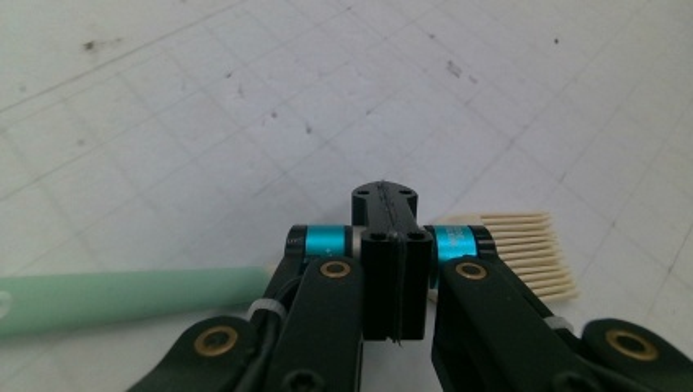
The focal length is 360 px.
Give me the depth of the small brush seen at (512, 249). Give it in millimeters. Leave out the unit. 107
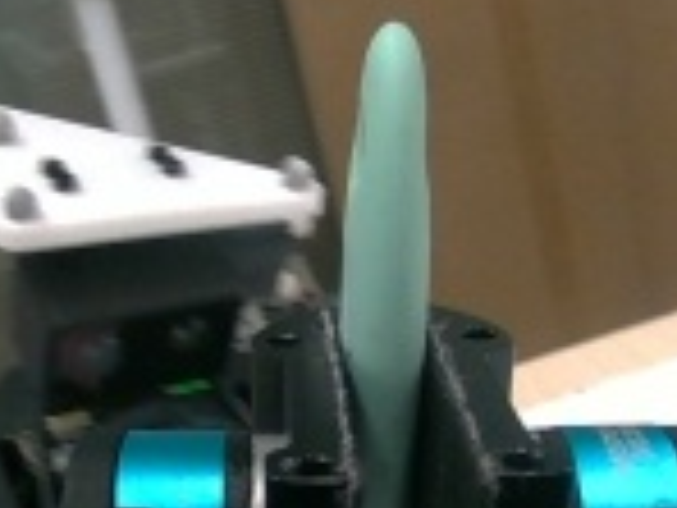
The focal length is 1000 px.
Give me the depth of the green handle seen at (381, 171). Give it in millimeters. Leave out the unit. 94
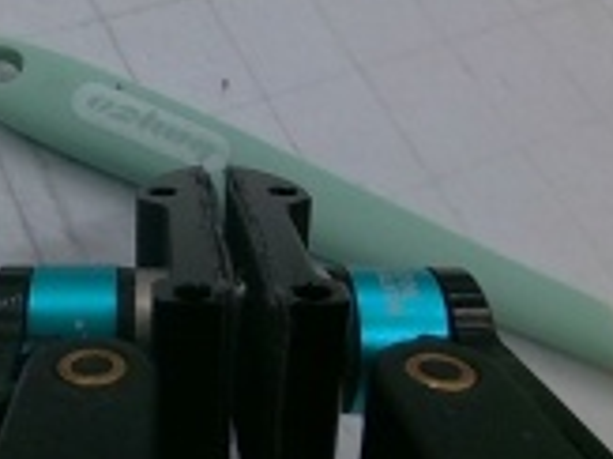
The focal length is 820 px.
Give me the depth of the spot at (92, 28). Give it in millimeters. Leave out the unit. 134
